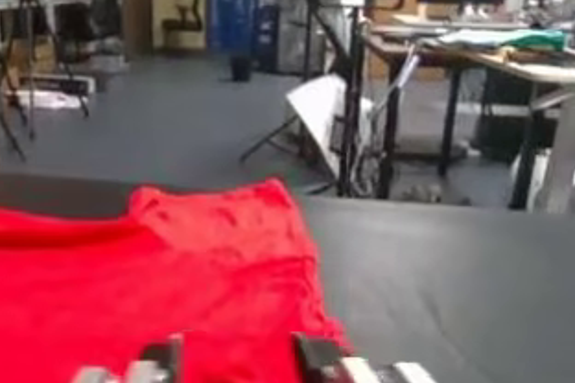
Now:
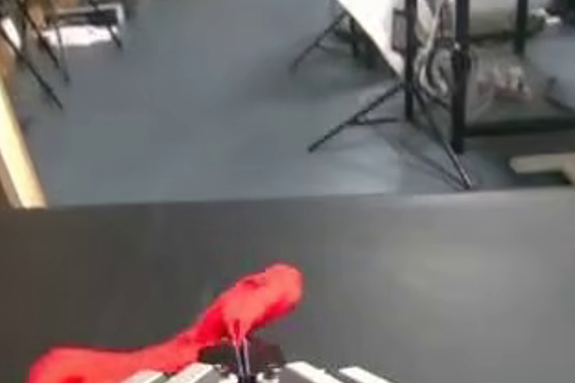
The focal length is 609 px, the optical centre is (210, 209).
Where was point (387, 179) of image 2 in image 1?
hidden
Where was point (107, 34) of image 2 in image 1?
[77, 102]
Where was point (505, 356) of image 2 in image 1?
[322, 263]
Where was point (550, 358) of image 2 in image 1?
[345, 265]
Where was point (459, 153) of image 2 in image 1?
hidden
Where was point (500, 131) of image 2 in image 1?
hidden
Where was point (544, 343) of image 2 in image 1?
[345, 260]
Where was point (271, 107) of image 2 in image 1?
[219, 189]
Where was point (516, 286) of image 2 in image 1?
[340, 237]
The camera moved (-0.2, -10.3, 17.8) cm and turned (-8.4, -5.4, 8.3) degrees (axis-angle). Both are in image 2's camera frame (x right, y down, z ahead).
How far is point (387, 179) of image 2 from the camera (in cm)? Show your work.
In image 1: hidden, so can't triangulate
Depth ≈ 201.4 cm
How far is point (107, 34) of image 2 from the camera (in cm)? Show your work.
In image 1: (77, 102)
Lens distortion: small
With the camera's turn undone = (77, 102) rotated by (8.4, 5.4, -8.3) degrees = (112, 27)
Disparity in y = 27 − 34 = -7 px, too small to triangulate
Depth ≈ 452.0 cm
